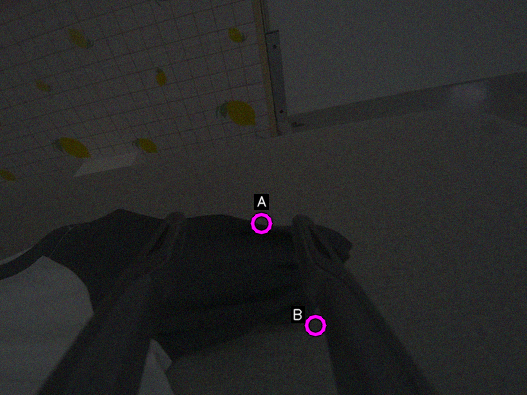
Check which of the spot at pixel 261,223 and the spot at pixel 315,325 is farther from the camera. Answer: the spot at pixel 261,223
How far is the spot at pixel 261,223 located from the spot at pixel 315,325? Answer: 10 centimeters
